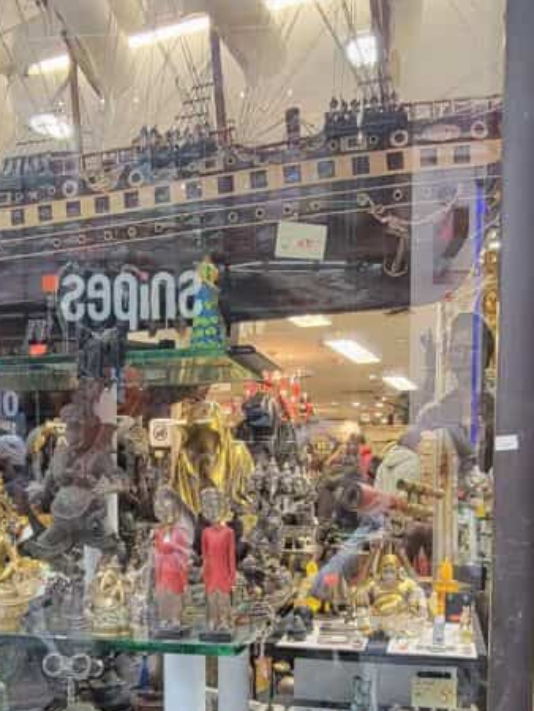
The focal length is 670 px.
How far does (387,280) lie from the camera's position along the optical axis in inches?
53.5

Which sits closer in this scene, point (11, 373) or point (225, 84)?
point (11, 373)

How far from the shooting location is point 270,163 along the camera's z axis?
1.44m

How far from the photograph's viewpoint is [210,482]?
1.34 meters

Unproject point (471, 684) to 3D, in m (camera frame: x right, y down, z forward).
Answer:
(0.34, 0.54, 1.02)

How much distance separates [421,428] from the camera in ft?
4.47

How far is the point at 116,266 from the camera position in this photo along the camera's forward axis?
136 cm

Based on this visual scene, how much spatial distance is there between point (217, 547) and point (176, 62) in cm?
149

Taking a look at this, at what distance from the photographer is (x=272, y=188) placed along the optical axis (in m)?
1.39

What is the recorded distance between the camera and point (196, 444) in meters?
1.38

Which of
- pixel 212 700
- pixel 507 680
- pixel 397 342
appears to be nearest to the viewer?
pixel 507 680

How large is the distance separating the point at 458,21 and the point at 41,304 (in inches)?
37.6

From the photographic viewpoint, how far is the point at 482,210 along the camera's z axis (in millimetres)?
1175

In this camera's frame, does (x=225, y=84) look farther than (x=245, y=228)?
Yes

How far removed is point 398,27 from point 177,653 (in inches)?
55.2

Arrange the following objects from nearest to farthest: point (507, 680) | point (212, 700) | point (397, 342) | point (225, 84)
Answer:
point (507, 680)
point (212, 700)
point (397, 342)
point (225, 84)

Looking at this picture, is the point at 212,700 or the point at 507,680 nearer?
the point at 507,680

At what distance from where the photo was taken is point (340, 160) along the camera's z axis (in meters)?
1.40

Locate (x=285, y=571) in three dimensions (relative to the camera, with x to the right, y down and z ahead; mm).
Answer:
(37, 451, 1339)

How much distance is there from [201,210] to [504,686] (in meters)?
1.08

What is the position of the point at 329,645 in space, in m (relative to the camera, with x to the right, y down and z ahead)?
(0.11, 0.53, 1.14)

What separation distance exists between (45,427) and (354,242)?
0.70 m

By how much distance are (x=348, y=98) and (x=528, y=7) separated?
0.99m
